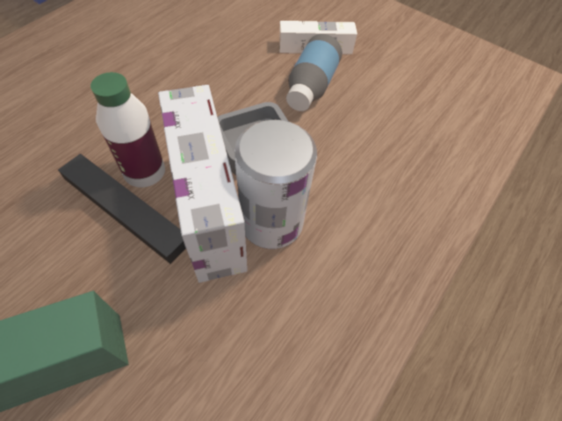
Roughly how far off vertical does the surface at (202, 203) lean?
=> Around 90 deg.
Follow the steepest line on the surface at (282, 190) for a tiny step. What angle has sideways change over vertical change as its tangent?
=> Around 0 deg.
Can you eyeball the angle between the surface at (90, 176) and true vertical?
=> Around 90 deg.
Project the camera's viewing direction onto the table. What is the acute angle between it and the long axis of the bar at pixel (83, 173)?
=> Around 58 deg.
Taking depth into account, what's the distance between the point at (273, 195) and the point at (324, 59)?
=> Around 0.254 m.
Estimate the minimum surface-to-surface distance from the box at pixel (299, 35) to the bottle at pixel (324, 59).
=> Around 0.017 m.
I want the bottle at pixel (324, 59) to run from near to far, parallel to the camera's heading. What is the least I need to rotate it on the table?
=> Around 17 deg.
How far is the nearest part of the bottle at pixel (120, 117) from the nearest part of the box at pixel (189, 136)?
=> Around 0.014 m.
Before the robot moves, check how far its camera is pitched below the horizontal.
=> Around 59 deg.
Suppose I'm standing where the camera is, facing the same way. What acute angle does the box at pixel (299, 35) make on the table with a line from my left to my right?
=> Around 2 deg.
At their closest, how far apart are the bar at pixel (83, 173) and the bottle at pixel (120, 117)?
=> Around 0.010 m.
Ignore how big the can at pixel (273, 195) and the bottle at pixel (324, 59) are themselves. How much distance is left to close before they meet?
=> Around 0.124 m.
